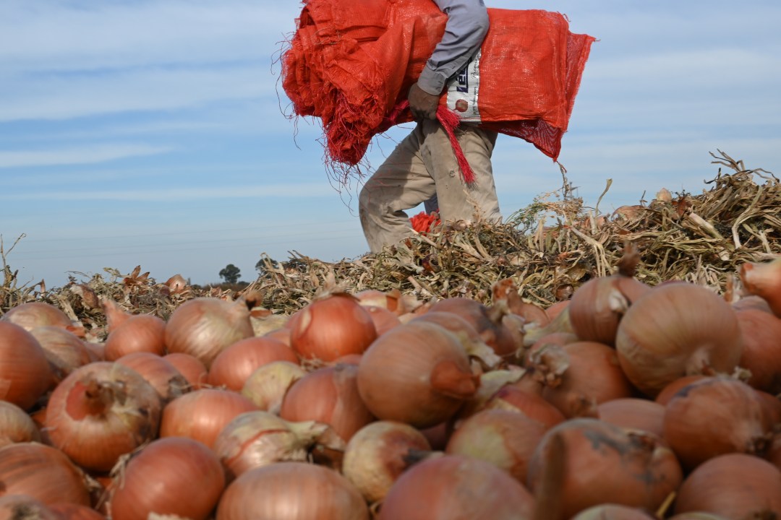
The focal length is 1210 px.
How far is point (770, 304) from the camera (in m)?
0.909
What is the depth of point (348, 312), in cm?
91.1
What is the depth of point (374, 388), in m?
0.832
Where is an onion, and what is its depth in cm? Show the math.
Position in the image: (677, 335)
Opposite edges: (618, 352), (735, 320)
Apparent size = sqrt((735 - 618)**2 + (352 - 320)**2) = 121 px
True size ~ 8.5 cm
Distance = focal length * true size / apparent size = 1210 * 8.5 / 121 = 85.0 cm
